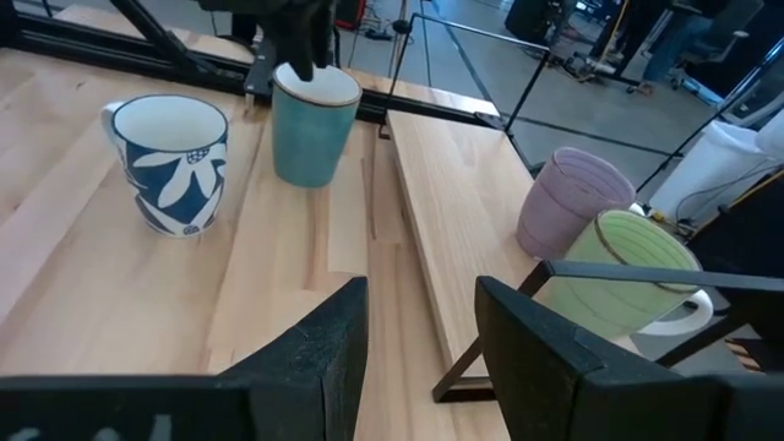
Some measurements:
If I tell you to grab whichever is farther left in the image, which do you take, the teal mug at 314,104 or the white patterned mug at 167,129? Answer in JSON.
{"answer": "the white patterned mug"}
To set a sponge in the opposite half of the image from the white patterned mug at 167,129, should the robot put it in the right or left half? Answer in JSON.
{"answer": "right"}
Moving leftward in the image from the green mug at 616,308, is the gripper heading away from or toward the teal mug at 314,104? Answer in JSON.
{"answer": "toward"}
